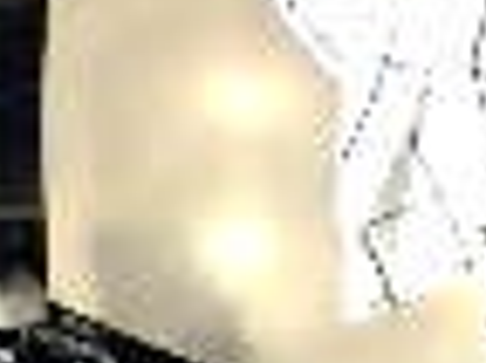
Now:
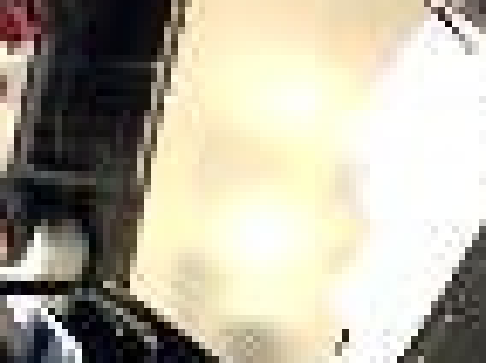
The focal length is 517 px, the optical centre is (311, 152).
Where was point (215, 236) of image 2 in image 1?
[123, 186]
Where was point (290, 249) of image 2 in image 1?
[215, 161]
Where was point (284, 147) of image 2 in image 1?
[180, 34]
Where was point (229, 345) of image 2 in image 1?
[169, 326]
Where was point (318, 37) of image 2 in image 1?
out of view
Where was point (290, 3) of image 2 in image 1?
out of view
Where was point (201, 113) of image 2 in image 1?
[84, 46]
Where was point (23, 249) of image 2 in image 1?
out of view
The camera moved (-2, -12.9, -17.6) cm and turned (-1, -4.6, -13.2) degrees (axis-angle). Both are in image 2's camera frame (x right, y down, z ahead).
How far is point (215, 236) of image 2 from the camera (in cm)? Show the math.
Same point in image 1: (123, 186)
Lens distortion: too large to triangulate
Depth by eye ~ 69.7 cm
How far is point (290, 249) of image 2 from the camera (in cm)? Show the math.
Same point in image 1: (215, 161)
Lens distortion: small
With the camera's turn undone = (215, 161) rotated by (1, 4.6, 13.2) degrees = (259, 135)
Shift in y = 135 - 249 = -114 px
Pixels from centre = 135 - 152 = -17 px
Depth = (focal length * move down - pixels from centre * move ahead) / shift = (517 * (-12.9) - (-17) * (-17.6)) / (-114) = (-6669.3 - 299.2) / (-114) = -6968.5 / (-114) = 61.1 cm
